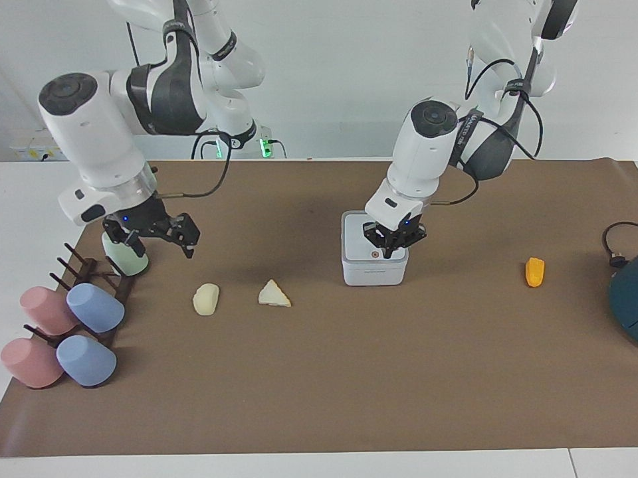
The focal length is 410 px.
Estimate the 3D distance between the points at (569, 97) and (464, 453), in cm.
166.3
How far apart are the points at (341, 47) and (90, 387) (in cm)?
139.8
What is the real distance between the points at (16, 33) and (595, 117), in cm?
242.8
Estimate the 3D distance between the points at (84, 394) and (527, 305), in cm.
97.8
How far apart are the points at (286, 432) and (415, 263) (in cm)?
48.2
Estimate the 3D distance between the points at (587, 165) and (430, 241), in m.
0.585
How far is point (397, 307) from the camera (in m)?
0.961
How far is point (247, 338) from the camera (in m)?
0.905
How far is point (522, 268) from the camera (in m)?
1.019
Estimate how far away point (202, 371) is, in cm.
86.3
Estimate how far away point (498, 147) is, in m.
0.630
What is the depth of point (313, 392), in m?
0.842
